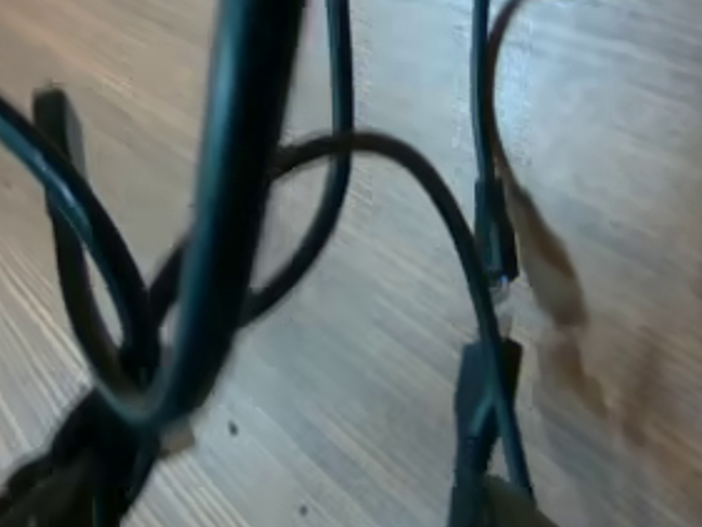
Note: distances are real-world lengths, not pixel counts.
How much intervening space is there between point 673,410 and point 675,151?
0.077 metres

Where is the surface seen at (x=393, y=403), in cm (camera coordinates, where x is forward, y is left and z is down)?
(31.2, -1.5, 5.2)

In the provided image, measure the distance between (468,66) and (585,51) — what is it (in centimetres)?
4.4

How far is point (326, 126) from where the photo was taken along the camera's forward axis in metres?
0.339

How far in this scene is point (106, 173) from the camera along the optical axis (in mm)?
443

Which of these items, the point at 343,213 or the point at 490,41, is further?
the point at 343,213

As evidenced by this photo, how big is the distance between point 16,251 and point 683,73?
1.341 feet

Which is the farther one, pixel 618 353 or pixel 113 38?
pixel 113 38

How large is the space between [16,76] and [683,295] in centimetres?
44.1

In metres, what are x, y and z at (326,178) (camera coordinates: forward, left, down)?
(0.334, 0.011, -0.035)

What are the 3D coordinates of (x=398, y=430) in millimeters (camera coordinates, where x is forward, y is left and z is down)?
(309, -17, 62)

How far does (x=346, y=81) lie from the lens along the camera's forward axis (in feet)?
1.072

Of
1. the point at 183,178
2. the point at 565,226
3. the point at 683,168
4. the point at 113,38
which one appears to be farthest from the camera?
the point at 113,38

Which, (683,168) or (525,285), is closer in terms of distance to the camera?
(683,168)

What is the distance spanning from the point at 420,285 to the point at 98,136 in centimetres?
23.7

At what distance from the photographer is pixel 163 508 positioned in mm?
396

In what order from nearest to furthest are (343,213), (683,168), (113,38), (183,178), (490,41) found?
(683,168) → (490,41) → (343,213) → (183,178) → (113,38)

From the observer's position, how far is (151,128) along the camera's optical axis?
0.417m

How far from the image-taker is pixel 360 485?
319mm

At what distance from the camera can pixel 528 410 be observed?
0.907 ft

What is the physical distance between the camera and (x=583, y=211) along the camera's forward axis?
26.7cm

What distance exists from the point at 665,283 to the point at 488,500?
180mm

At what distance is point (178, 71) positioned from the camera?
15.98 inches
